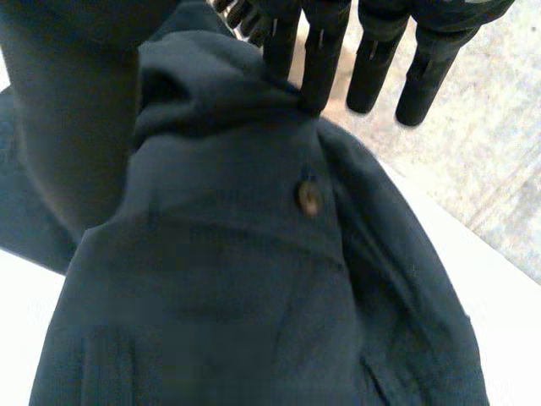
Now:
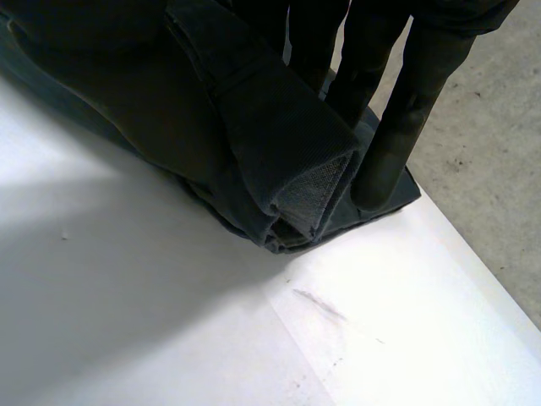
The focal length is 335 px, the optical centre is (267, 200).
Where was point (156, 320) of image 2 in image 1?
out of view
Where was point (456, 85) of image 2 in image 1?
out of view
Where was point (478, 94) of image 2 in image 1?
out of view
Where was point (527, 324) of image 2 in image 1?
out of view
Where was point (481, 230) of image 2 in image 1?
out of view
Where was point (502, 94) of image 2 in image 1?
out of view
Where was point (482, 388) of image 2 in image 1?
out of view
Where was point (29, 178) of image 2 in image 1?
out of view
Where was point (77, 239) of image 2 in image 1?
out of view
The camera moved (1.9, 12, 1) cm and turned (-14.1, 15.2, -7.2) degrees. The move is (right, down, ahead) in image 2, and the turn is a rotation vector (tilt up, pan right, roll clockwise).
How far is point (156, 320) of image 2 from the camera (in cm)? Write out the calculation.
Same point in image 1: out of view, so can't triangulate
Depth by eye ≈ 13.5 cm
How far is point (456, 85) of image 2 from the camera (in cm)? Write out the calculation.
Same point in image 1: out of view, so can't triangulate
Depth by eye ≈ 57.7 cm
